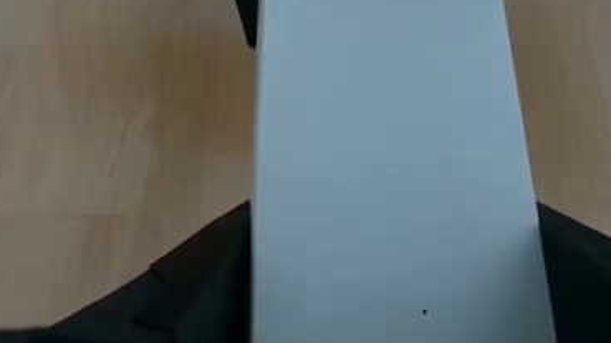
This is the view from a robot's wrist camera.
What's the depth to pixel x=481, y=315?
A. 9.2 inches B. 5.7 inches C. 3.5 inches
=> C. 3.5 inches
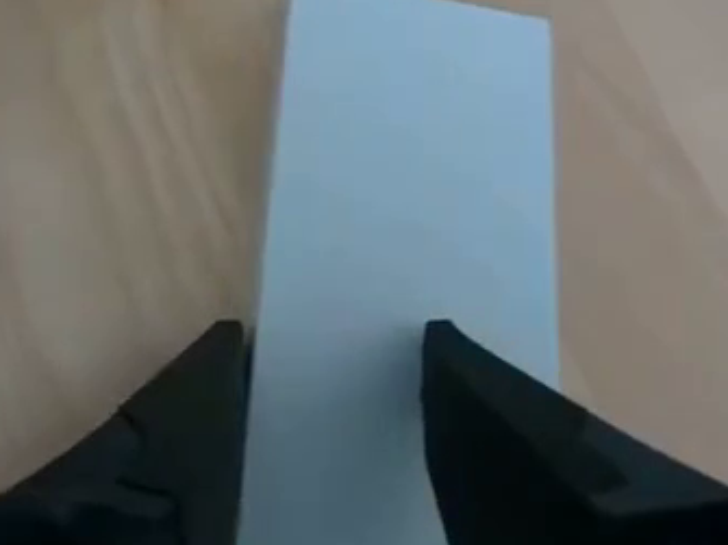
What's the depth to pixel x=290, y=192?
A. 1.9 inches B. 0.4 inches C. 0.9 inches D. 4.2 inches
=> D. 4.2 inches
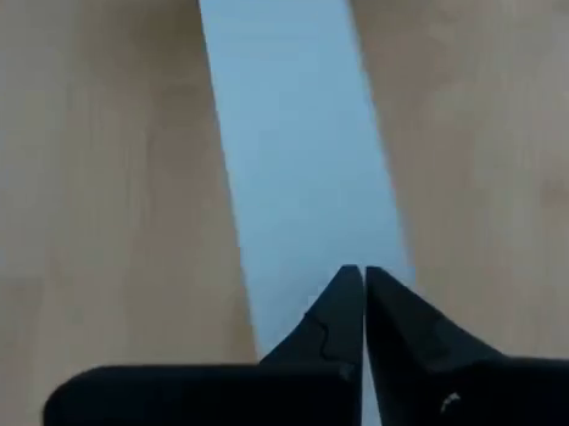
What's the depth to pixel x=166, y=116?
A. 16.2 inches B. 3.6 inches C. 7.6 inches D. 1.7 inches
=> C. 7.6 inches
